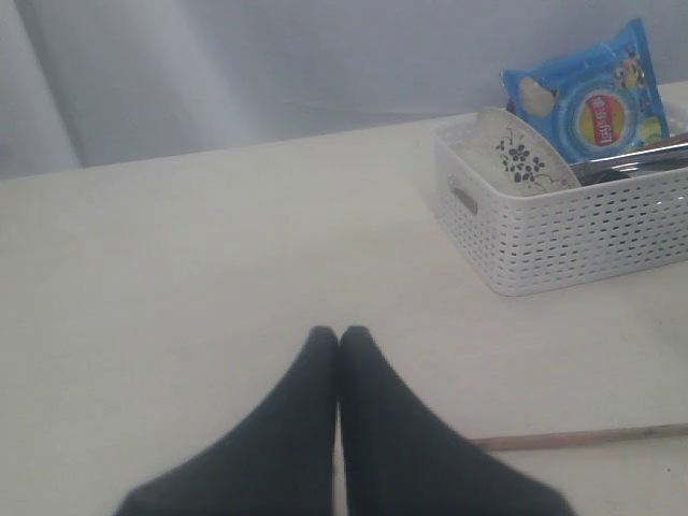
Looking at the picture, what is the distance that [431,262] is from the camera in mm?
442

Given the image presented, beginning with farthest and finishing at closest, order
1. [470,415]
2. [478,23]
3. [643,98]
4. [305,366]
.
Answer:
1. [478,23]
2. [643,98]
3. [470,415]
4. [305,366]

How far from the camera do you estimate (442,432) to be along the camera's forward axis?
0.075 metres

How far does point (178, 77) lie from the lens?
2.182ft

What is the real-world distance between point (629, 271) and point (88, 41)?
61.5cm

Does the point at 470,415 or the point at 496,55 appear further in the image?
the point at 496,55

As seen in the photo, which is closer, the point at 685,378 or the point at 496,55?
the point at 685,378

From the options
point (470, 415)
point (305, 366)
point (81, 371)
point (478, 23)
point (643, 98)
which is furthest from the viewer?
point (478, 23)

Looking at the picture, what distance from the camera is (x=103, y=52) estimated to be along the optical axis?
63.6cm

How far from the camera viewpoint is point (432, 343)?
1.205ft

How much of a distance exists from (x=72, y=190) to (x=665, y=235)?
1.956 feet

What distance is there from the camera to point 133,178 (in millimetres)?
628

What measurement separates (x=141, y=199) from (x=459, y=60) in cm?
42.9

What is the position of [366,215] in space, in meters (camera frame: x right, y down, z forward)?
(0.023, -0.018, 0.513)

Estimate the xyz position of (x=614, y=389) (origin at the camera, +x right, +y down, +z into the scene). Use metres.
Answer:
(0.166, 0.095, 0.325)

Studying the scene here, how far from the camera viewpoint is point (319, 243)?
1.573 ft

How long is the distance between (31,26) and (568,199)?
0.599 metres

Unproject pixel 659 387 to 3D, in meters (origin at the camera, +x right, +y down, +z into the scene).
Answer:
(0.193, 0.093, 0.325)

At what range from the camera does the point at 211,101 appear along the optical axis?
685 mm

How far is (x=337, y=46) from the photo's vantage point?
2.180ft

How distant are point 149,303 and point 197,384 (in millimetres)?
105

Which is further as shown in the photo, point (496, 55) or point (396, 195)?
point (496, 55)

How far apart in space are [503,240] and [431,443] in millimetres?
319
